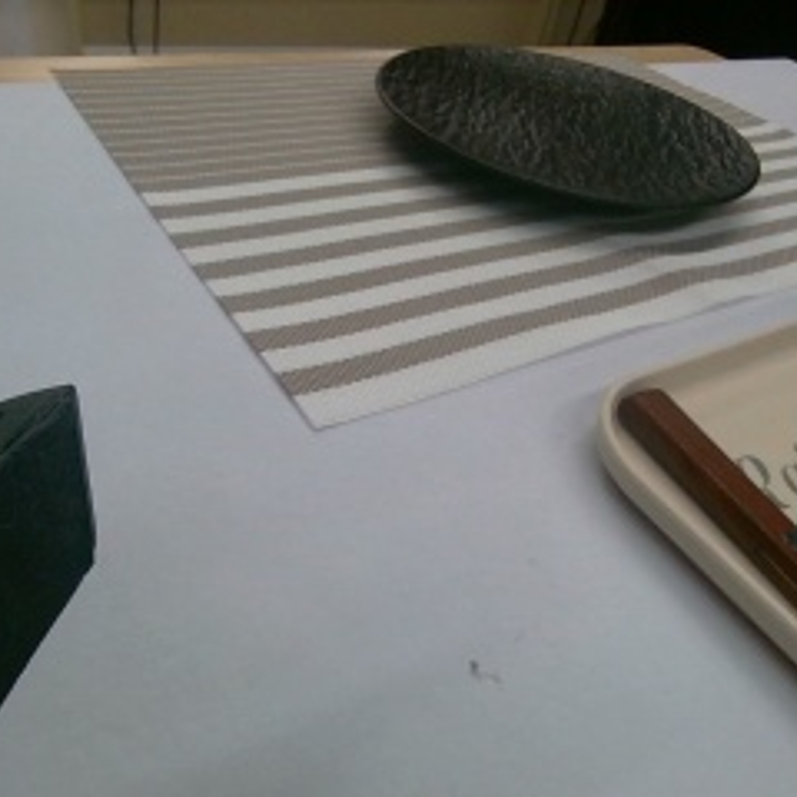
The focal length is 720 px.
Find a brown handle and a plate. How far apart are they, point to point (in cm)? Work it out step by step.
Brown handle: at (728, 496), depth ≈ 19.8 cm
Plate: at (569, 124), depth ≈ 41.6 cm
Difference in the image plane ≈ 18.7 cm
Depth difference = 41.6 - 19.8 = 21.8 cm
Total distance = √(difference in the image plane² + depth difference²) = √(18.7² + 21.8²) = 28.7 cm
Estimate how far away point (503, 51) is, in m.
0.46
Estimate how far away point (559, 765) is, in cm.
15.0
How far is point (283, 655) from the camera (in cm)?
16.1
